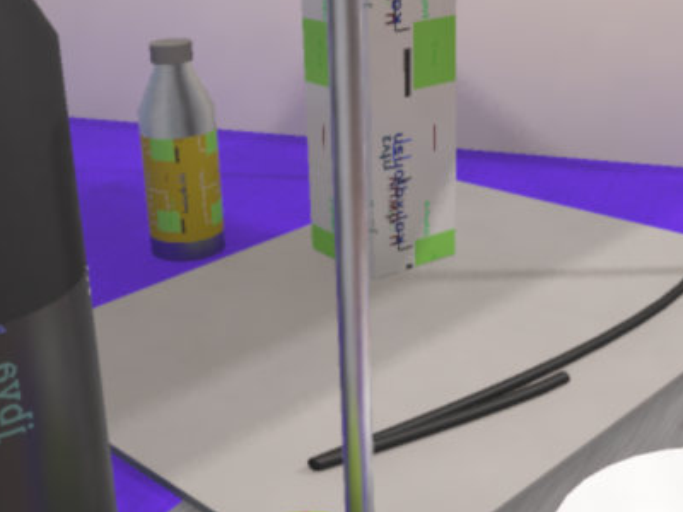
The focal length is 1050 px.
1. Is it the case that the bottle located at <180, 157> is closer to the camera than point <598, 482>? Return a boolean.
False
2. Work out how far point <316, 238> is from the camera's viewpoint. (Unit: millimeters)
748 mm, roughly.
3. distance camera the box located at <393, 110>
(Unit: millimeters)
Somewhere near 668 mm.
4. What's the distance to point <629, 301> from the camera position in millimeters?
Estimated at 662 mm.
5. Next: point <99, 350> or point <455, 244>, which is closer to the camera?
It's point <99, 350>.
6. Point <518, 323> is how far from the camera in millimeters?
Somewhere near 637 mm.
